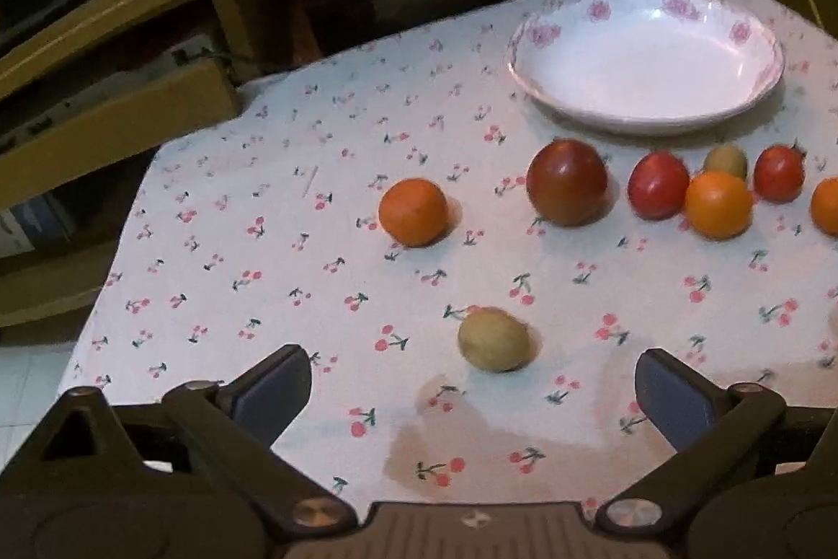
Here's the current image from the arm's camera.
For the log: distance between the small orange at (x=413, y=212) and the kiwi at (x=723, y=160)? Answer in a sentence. It comes to 0.159 m.
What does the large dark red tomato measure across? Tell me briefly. Best guess: 0.041 m.
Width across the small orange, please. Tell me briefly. Maybe 0.036 m.
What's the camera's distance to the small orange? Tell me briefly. Depth: 0.265 m.
